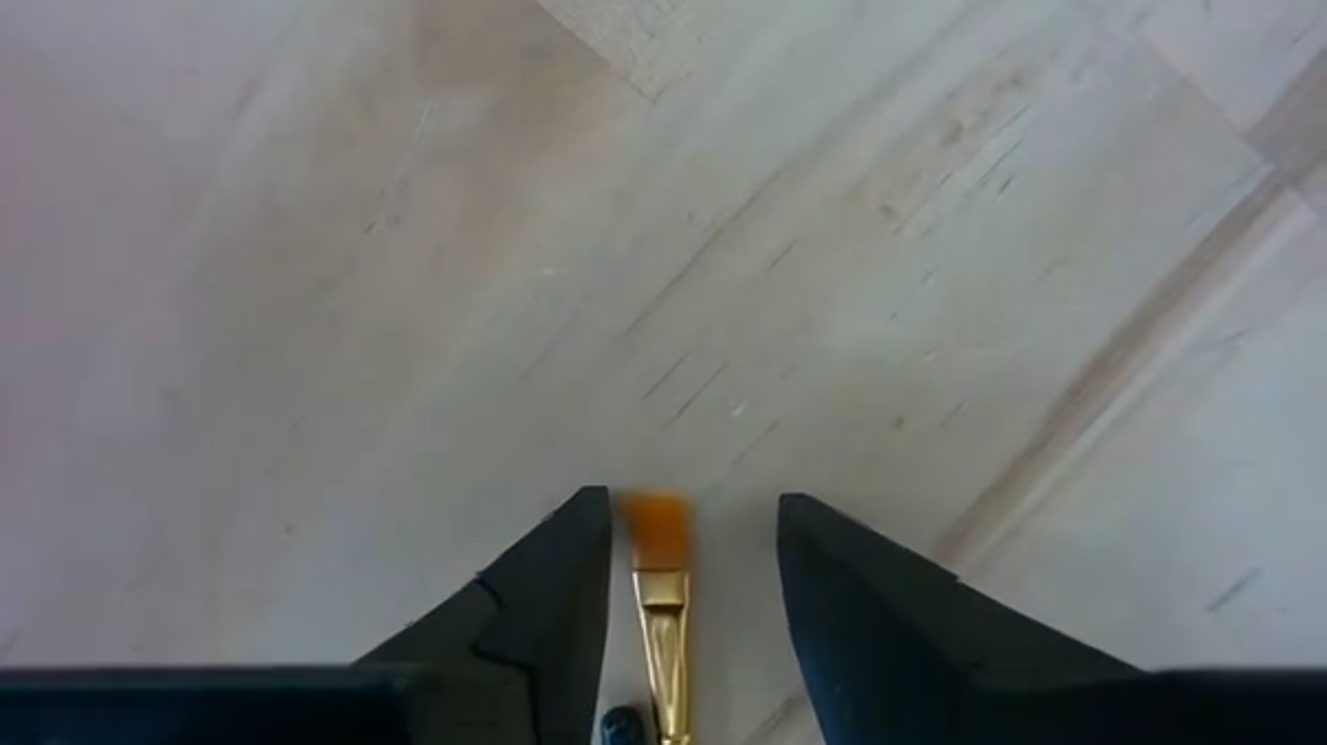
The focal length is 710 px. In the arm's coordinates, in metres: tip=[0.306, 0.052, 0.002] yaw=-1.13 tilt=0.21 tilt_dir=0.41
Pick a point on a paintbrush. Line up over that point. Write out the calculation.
Paintbrush: pixel (655, 510)
Going straight down, the gripper lands at: (696, 519)
Offset right in the picture ≈ -0.006 m
Offset up in the picture ≈ 0.002 m
Picture right, in the arm's axes = (cos(yaw), sin(yaw)) = (cos(-1.13), sin(-1.13)) = (0.427, -0.904)
Picture up, in the arm's axes = (-sin(yaw), cos(yaw)) = (0.904, 0.427)
Move = offset right × picture right + offset up × picture up = -0.006 × (0.427, -0.904) + 0.002 × (0.904, 0.427) = (-0.001, 0.006) m
Target = tip + move = (0.306, 0.052) + (-0.001, 0.006) = (0.305, 0.058) m
Distance to move = √((-0.001)² + 0.006²) = 0.006 m
Lined up to begin with (within 0.02 m)? 0.006 < 0.02, so yes
